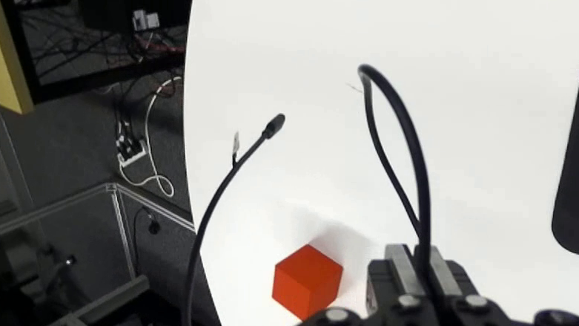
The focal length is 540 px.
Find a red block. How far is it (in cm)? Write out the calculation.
Pixel: (306, 287)
Edge pixels: (285, 308), (325, 255)
Size in the image = √((325 - 285)² + (308 - 255)²) = 66 px
Actual size ≈ 7.1 cm
Distance = focal length · actual size / size in the image = 540 · 7.1 / 66 = 58.1 cm
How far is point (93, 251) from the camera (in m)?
3.861
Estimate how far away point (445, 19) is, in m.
0.366
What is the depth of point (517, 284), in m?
0.418
